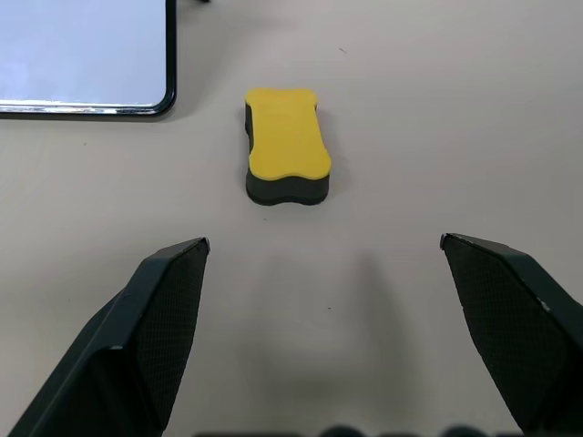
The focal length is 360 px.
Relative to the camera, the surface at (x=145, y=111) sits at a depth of 18 cm.
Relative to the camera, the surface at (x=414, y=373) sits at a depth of 13 cm.
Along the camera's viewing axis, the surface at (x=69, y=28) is 18 cm out.
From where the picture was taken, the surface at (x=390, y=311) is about 14 cm away.
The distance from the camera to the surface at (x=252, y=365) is 12 cm.
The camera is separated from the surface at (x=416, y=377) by 12 cm.
